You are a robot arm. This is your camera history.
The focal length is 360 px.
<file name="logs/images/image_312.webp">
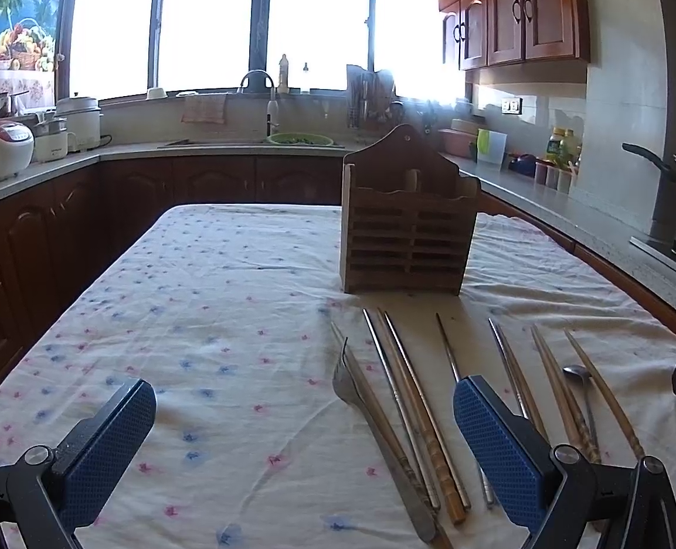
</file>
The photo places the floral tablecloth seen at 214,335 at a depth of 29.8 centimeters.
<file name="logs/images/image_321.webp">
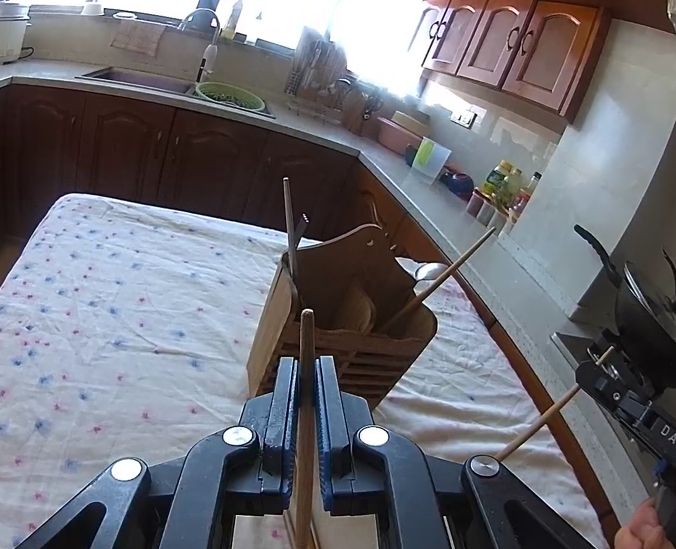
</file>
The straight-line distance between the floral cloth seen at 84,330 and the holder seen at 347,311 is 26.8 centimeters.
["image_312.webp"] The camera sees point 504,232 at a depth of 68.0 centimeters.
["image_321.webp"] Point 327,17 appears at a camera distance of 160.3 centimeters.
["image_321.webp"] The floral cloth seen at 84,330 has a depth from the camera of 30.0 centimeters.
